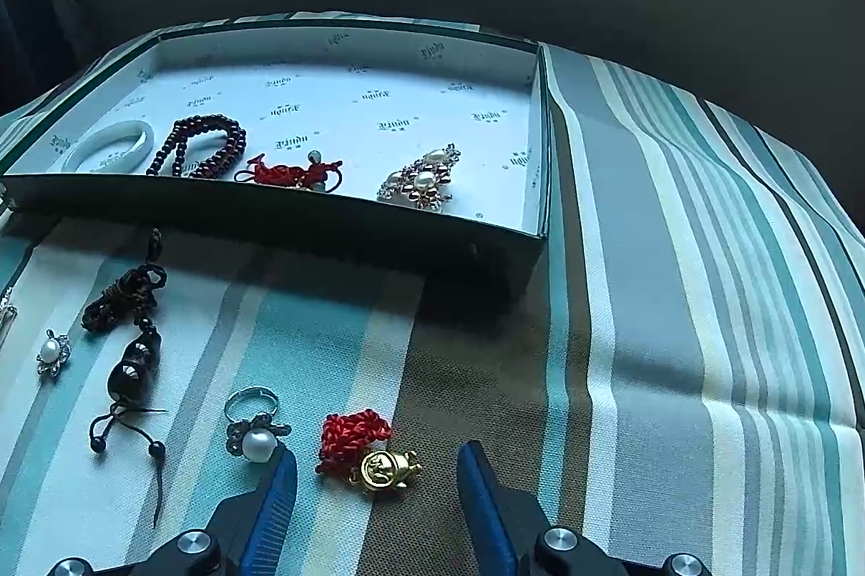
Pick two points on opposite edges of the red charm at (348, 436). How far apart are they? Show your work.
True span ≈ 2.5 cm
Opposite edges: (317, 466), (375, 411)
Span in the image = √((375 − 317)² + (466 − 411)²) = 80 px
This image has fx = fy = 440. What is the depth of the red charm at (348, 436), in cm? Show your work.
Distance = focal length × true span / span in the image = 440 × 2.5 / 80 = 13.8 cm
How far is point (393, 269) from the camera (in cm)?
17.3
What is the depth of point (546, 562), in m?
0.072
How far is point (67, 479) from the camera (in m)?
0.130
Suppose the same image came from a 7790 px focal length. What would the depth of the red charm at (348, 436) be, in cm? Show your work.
Distance = focal length × true span / span in the image = 7790 × 2.5 / 80 = 243.4 cm
